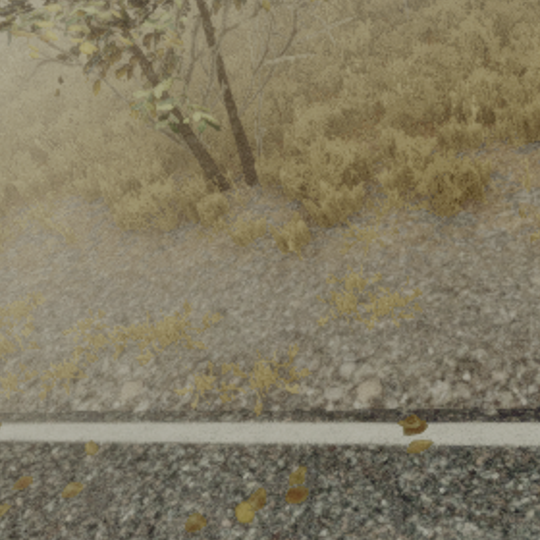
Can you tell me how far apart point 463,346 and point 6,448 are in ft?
11.6

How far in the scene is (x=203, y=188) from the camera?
6.82m

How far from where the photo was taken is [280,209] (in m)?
6.46

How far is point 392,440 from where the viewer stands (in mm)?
3879

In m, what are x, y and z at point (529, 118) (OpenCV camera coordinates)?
(2.59, -1.51, 5.80)

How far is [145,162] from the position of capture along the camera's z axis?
25.7ft

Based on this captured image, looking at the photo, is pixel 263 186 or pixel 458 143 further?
pixel 263 186

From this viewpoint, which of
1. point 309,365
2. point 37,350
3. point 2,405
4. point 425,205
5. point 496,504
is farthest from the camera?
point 37,350

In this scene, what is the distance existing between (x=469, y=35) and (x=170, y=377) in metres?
5.42

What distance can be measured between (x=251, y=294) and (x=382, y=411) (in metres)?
1.88

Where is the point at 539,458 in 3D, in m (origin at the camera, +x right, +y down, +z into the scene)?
(1.56, 1.08, 3.45)

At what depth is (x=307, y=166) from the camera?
6.09 metres

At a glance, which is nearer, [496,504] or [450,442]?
[496,504]

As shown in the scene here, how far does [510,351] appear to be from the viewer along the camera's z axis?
4.21m

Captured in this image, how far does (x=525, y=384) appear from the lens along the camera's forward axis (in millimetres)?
3964

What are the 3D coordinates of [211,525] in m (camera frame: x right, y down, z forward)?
(-0.33, 1.53, 3.88)

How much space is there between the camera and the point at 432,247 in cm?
524

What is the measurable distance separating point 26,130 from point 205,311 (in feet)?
18.1

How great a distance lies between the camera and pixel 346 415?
166 inches

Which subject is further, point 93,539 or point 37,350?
point 37,350

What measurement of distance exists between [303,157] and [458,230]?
198 centimetres

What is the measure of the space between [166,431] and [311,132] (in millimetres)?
3825

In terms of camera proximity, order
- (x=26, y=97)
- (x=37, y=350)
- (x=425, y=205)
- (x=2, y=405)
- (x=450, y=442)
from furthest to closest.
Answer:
(x=26, y=97)
(x=37, y=350)
(x=2, y=405)
(x=425, y=205)
(x=450, y=442)
